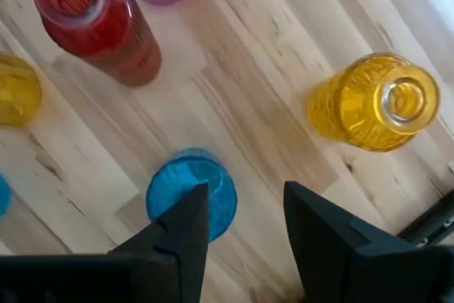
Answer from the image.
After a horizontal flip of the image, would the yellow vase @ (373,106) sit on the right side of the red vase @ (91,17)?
No

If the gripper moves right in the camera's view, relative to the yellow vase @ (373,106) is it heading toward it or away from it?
Toward it

